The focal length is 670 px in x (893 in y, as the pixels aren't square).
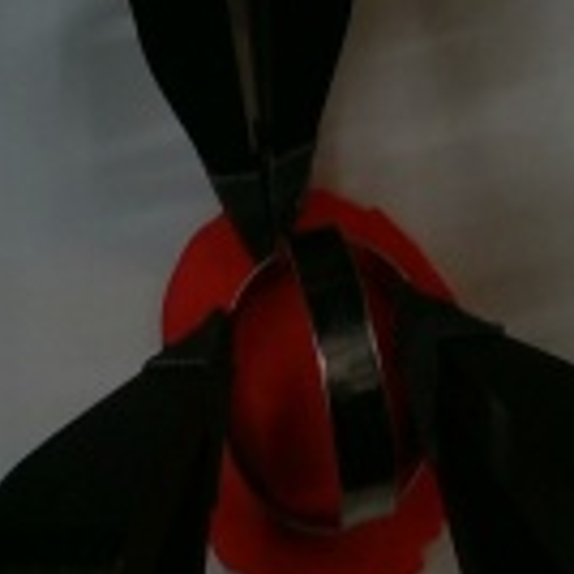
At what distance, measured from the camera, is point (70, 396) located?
213 mm

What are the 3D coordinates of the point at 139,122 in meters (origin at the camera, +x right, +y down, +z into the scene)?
(-0.049, -0.041, 0.221)

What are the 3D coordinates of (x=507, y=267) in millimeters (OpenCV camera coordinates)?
(72, -5, 218)

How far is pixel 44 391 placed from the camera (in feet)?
0.697

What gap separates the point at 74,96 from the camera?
0.221m

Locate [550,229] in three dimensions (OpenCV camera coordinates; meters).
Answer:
(0.087, -0.014, 0.220)

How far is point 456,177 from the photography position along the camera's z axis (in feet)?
0.723

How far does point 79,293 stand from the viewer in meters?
0.216

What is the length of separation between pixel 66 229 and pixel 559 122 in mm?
166

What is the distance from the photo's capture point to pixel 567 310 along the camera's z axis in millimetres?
218

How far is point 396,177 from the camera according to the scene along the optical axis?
0.720 ft

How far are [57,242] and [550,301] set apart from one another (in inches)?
6.31

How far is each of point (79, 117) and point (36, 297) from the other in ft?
0.151

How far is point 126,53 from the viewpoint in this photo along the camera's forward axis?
223 millimetres

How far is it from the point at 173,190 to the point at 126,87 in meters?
0.031

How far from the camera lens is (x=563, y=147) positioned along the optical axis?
0.731ft
